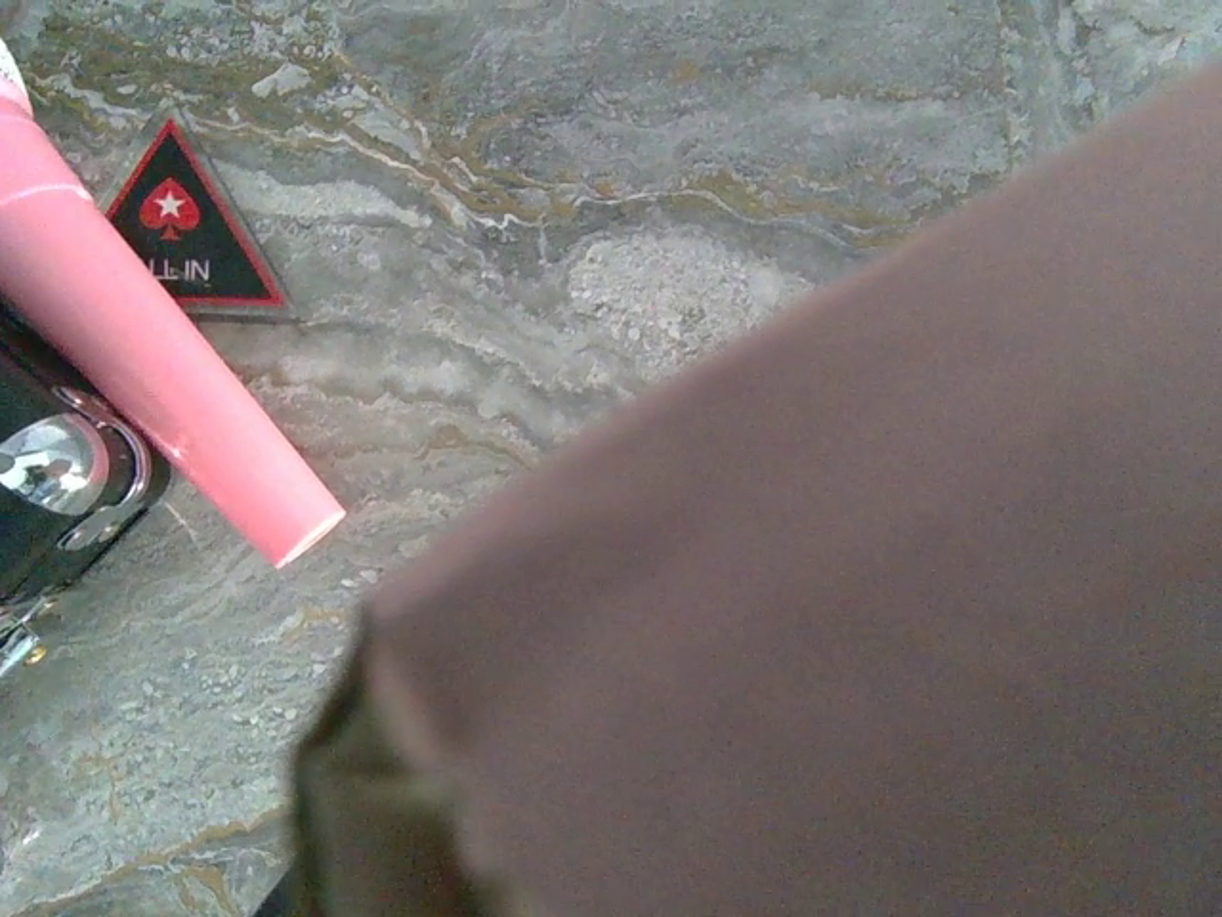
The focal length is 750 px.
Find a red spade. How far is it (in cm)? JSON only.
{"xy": [167, 209], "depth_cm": 20.3}
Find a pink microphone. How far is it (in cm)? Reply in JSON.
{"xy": [104, 310], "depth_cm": 17.3}
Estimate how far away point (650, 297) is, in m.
0.237
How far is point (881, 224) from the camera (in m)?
0.254
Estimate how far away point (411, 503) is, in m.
0.221
